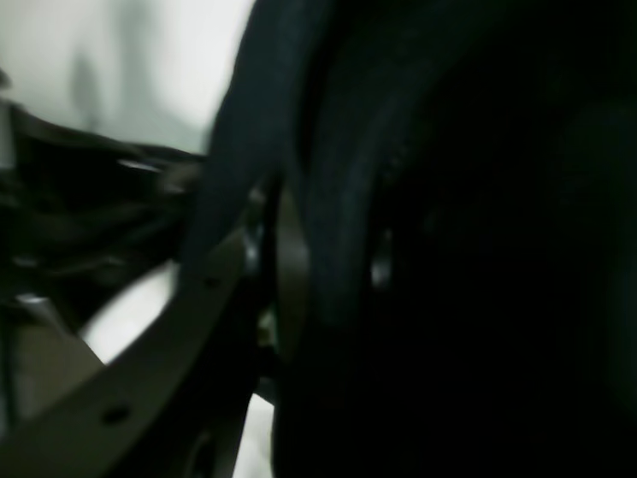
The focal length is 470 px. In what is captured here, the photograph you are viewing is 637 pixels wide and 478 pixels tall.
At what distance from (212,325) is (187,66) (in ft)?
0.58

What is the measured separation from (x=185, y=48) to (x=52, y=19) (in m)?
0.12

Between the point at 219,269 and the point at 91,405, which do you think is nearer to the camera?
the point at 91,405

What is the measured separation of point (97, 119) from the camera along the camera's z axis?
10.03 inches

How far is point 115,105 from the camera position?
0.808 feet

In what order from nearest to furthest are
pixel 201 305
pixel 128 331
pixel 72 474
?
pixel 72 474 → pixel 201 305 → pixel 128 331

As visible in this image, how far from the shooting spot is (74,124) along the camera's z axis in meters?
0.27

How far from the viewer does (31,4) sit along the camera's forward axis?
288 mm

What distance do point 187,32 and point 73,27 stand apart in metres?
0.09

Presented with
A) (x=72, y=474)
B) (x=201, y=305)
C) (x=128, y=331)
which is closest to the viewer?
(x=72, y=474)

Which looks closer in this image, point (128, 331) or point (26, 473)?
point (26, 473)

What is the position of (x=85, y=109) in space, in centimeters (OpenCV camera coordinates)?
(-12.7, -7.1, 26.0)

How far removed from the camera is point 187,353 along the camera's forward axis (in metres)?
0.07

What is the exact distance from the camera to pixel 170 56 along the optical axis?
0.23 m

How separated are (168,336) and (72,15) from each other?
0.870 ft

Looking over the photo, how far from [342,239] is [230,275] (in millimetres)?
23

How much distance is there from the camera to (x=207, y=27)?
0.695 ft

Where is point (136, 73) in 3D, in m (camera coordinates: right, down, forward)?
(-0.091, -0.083, 0.238)

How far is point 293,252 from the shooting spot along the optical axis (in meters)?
0.10

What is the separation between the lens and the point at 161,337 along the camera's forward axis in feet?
0.24

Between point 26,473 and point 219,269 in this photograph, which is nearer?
point 26,473

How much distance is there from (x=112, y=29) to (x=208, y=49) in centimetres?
7.2

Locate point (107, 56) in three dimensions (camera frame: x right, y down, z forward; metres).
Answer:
(-0.111, -0.096, 0.250)
